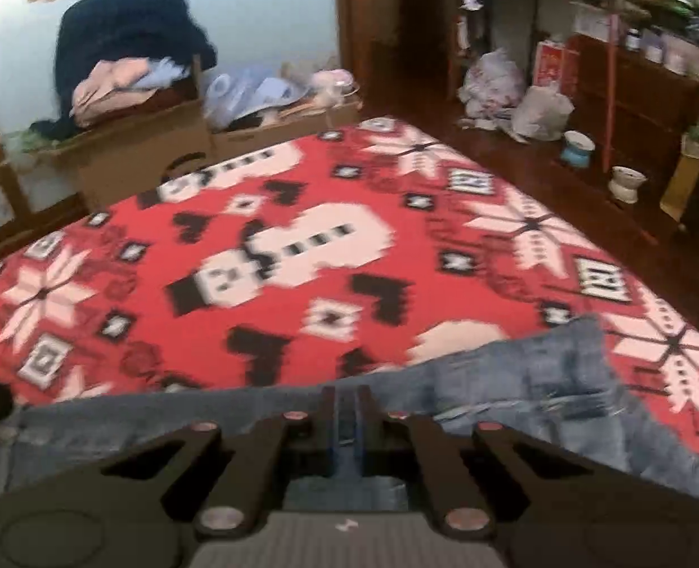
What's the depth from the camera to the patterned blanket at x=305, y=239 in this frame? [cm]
Approx. 26.7 centimetres.

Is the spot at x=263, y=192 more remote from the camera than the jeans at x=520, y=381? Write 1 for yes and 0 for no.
1

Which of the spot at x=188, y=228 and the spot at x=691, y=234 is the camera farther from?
The spot at x=691, y=234.

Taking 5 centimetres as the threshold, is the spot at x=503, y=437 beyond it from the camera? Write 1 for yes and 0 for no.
1

